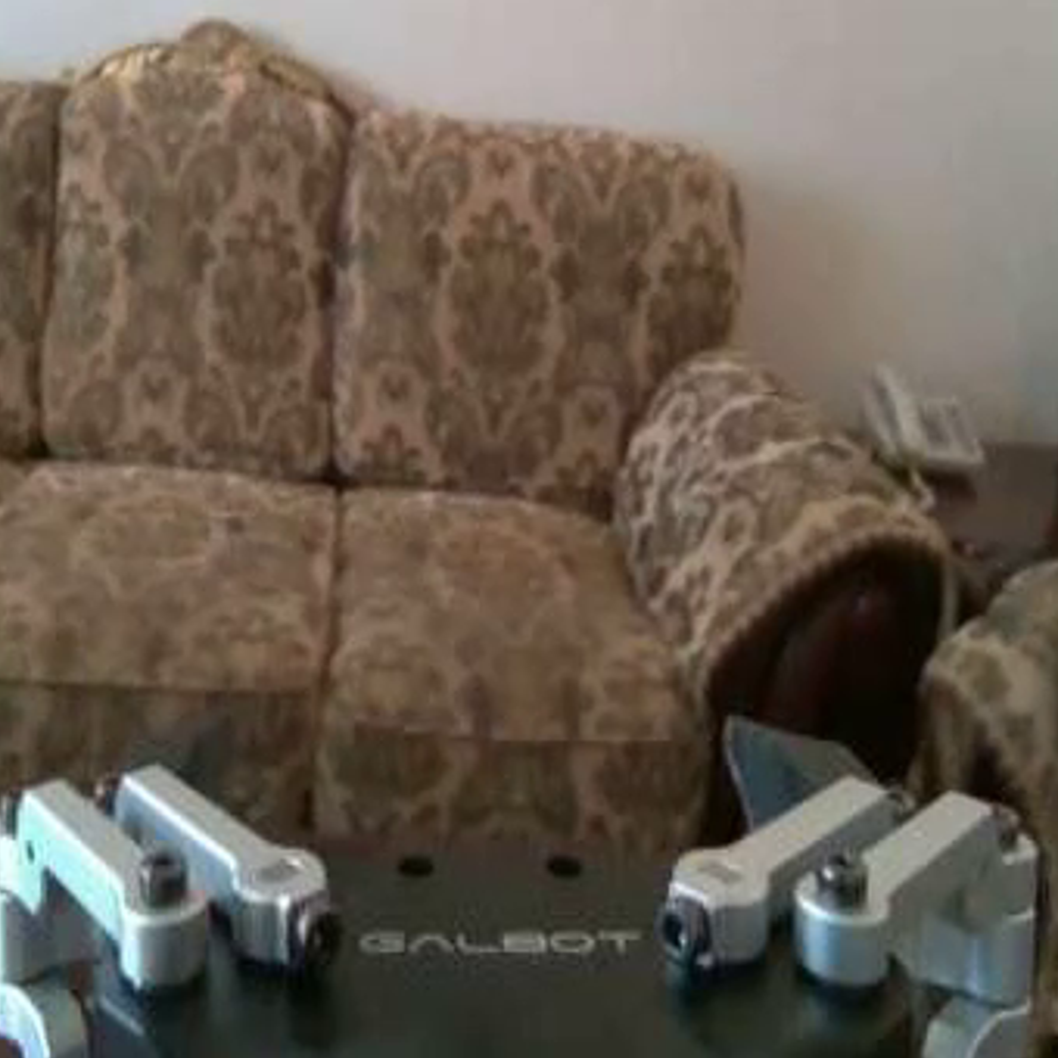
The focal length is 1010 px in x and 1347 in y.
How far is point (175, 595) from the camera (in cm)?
143.2
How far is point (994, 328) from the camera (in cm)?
226.5
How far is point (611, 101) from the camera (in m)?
2.142
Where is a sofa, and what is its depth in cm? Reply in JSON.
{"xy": [250, 455], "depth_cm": 188.0}
